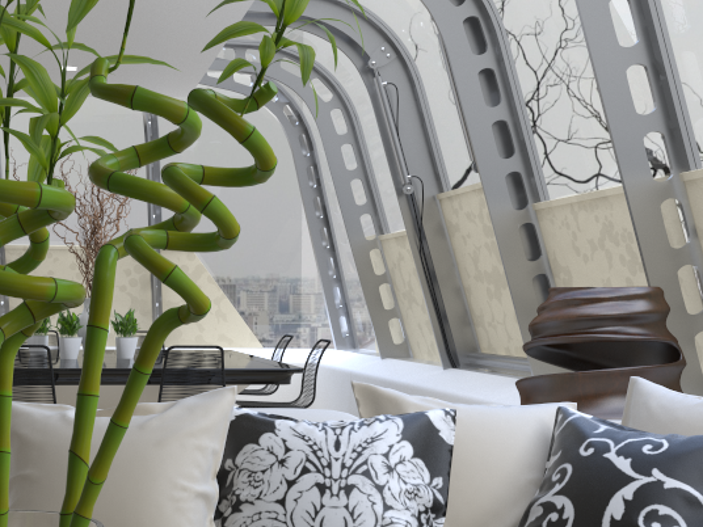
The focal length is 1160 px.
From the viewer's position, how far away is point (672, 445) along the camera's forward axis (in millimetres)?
2503

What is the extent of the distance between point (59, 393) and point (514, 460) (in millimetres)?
5069

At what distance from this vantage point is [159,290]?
1140 cm

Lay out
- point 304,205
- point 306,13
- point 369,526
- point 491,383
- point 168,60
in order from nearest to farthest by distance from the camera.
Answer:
1. point 369,526
2. point 491,383
3. point 306,13
4. point 168,60
5. point 304,205

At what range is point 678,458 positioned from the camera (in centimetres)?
246

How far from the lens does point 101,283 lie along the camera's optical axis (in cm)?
108

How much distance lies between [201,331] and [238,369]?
14.4 ft

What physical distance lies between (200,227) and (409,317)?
9.25 feet

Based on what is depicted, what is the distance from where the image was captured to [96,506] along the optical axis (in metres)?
2.34

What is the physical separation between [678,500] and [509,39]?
4.43 m

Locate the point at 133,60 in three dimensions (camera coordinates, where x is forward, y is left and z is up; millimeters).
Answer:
(1234, 232, 215)

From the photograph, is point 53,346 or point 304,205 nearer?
point 53,346

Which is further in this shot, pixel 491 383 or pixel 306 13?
pixel 306 13

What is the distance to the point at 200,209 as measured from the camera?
3.06 feet

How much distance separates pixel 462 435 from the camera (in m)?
2.75

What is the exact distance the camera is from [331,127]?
375 inches

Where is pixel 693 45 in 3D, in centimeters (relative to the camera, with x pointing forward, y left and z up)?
(490, -138, 88)

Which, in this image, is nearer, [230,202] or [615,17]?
[615,17]

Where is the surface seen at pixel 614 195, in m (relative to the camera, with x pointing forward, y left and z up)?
(5.70, -1.25, 0.32)

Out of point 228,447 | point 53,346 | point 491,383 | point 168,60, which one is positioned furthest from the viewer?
point 53,346

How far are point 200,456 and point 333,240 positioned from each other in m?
8.77

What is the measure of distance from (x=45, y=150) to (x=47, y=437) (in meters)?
1.37

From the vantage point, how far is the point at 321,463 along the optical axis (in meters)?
2.51
